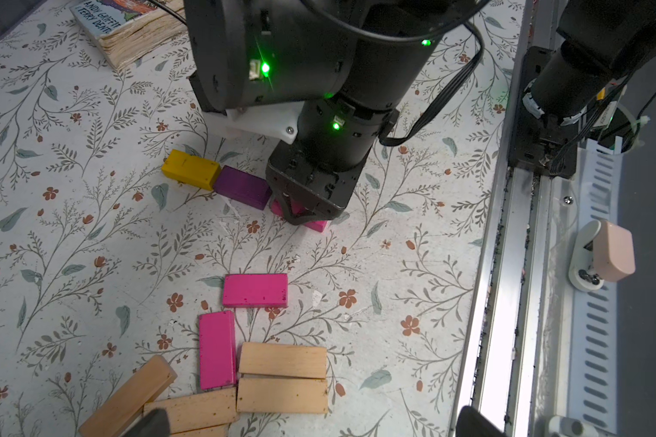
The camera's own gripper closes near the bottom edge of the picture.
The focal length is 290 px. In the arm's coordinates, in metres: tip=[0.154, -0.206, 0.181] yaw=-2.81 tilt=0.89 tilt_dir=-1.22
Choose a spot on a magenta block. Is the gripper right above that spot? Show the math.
Magenta block: at (247, 289)
Going straight down, the gripper lands at: (313, 404)
Offset right in the picture ≈ -0.061 m
Offset up in the picture ≈ 0.092 m
Picture right, in the arm's axes = (cos(yaw), sin(yaw)) = (cos(-2.81), sin(-2.81)) = (-0.946, -0.326)
Picture up, in the arm's axes = (-sin(yaw), cos(yaw)) = (0.326, -0.946)
Move = offset right · picture right + offset up · picture up = -0.061 · (-0.946, -0.326) + 0.092 · (0.326, -0.946) = (0.088, -0.067) m
Goal = tip + move = (0.154, -0.206) + (0.088, -0.067) = (0.242, -0.273) m
Distance to move = √(0.088² + (-0.067)²) = 0.111 m
Lined up (within 0.02 m)? 0.111 ≥ 0.02, so no
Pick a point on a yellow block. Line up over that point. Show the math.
Yellow block: at (196, 171)
Going straight down, the gripper lands at: (313, 404)
Offset right in the picture ≈ -0.128 m
Offset up in the picture ≈ 0.220 m
Picture right, in the arm's axes = (cos(yaw), sin(yaw)) = (cos(-2.81), sin(-2.81)) = (-0.946, -0.326)
Picture up, in the arm's axes = (-sin(yaw), cos(yaw)) = (0.326, -0.946)
Move = offset right · picture right + offset up · picture up = -0.128 · (-0.946, -0.326) + 0.220 · (0.326, -0.946) = (0.193, -0.166) m
Goal = tip + move = (0.154, -0.206) + (0.193, -0.166) = (0.347, -0.372) m
Distance to move = √(0.193² + (-0.166)²) = 0.255 m
Lined up before moving (within 0.02 m)? 0.255 ≥ 0.02, so no
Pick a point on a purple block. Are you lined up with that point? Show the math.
Purple block: at (239, 185)
Going straight down, the gripper lands at: (313, 404)
Offset right in the picture ≈ -0.079 m
Offset up in the picture ≈ 0.201 m
Picture right, in the arm's axes = (cos(yaw), sin(yaw)) = (cos(-2.81), sin(-2.81)) = (-0.946, -0.326)
Picture up, in the arm's axes = (-sin(yaw), cos(yaw)) = (0.326, -0.946)
Move = offset right · picture right + offset up · picture up = -0.079 · (-0.946, -0.326) + 0.201 · (0.326, -0.946) = (0.140, -0.164) m
Goal = tip + move = (0.154, -0.206) + (0.140, -0.164) = (0.294, -0.370) m
Distance to move = √(0.140² + (-0.164)²) = 0.216 m
Lined up (within 0.02 m)? 0.216 ≥ 0.02, so no
